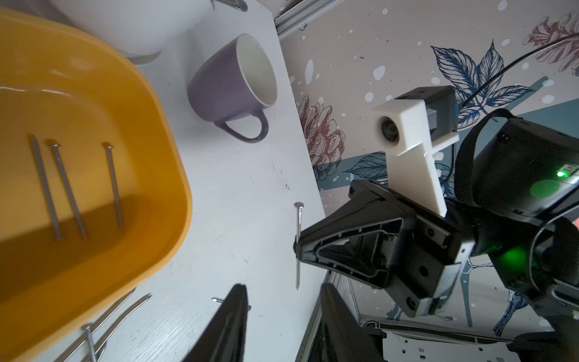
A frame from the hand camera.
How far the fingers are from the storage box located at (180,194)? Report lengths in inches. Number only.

5.2

